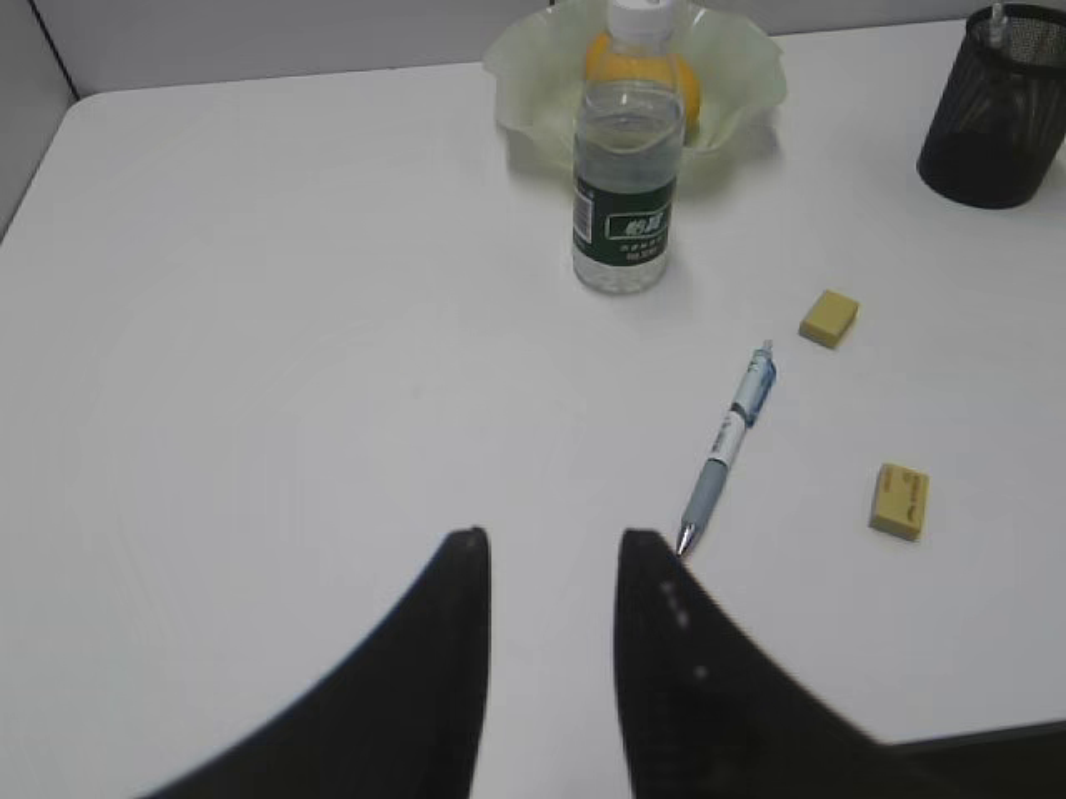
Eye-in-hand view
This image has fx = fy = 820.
The pen holder is at a depth of 20 inches.
Seen from the camera, the small yellow eraser near column 901, row 491 lies at a depth of 15 inches.
The depth of the bottle is 17 inches.
